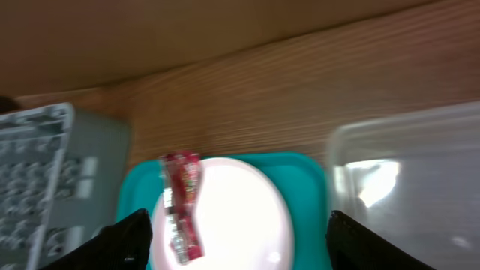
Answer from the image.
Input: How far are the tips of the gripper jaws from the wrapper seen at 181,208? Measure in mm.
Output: 234 mm
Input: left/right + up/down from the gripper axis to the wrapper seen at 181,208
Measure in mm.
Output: left: 72 mm / down: 144 mm
